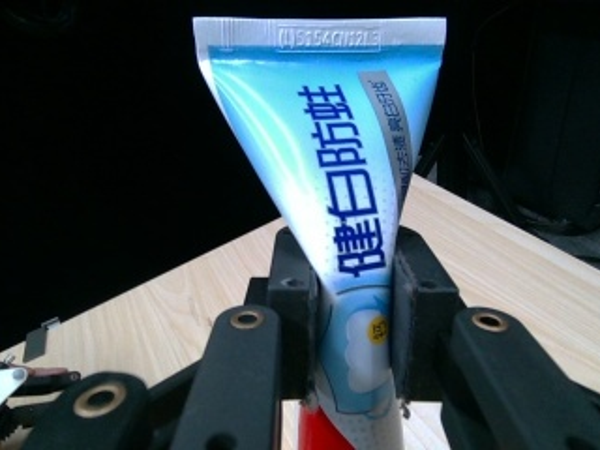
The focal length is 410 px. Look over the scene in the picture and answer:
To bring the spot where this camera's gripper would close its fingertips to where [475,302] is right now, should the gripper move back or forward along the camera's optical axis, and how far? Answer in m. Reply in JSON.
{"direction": "forward", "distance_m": 0.267}

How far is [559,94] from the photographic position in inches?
43.52

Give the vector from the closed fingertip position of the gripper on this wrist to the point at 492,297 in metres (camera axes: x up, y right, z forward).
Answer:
(-0.061, 0.170, 0.267)

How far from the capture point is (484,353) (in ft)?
0.199

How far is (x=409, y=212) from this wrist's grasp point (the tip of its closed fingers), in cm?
41.2

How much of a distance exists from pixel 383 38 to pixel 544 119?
1302mm

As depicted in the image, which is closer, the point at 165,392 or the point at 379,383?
the point at 165,392

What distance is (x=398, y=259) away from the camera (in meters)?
0.085

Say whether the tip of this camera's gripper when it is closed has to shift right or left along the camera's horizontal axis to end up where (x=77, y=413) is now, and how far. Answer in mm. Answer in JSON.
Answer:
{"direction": "left", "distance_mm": 39}

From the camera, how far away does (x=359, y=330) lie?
82 millimetres

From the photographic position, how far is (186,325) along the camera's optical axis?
0.430 meters

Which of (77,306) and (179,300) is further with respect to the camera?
(77,306)

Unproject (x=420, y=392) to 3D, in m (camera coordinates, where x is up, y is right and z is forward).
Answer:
(-0.032, 0.023, 0.078)

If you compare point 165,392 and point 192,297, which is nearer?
point 165,392

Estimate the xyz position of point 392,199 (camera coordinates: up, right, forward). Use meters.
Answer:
(0.005, 0.020, 0.087)

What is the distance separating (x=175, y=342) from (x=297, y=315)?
0.375 m

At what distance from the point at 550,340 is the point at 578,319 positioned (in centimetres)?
3.5

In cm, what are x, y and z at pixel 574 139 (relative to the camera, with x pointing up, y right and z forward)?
(24.0, 77.1, 112.6)

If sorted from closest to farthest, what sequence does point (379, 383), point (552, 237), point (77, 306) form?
point (379, 383) < point (77, 306) < point (552, 237)

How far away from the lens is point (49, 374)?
0.319 m

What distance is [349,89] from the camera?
0.303 ft

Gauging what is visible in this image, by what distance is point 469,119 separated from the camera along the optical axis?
4.258 ft

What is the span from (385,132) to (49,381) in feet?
1.115

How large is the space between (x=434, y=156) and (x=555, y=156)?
14.03 inches

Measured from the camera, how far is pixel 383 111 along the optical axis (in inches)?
3.62

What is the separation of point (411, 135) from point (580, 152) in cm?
130.3

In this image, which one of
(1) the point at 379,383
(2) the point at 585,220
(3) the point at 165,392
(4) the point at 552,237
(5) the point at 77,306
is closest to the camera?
(3) the point at 165,392
